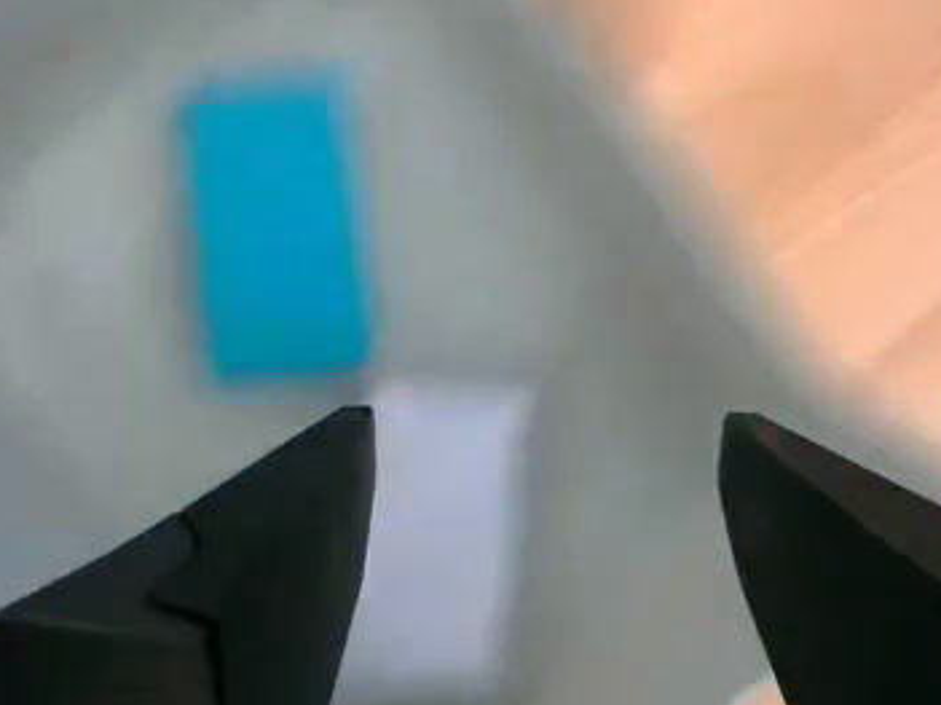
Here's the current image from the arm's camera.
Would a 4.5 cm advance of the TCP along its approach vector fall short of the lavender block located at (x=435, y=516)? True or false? true
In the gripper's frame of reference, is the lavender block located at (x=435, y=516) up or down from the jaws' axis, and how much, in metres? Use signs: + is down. 0.063
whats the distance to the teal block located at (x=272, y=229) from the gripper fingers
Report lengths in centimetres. 9.0
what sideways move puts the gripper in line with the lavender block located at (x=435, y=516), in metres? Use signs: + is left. 0.017
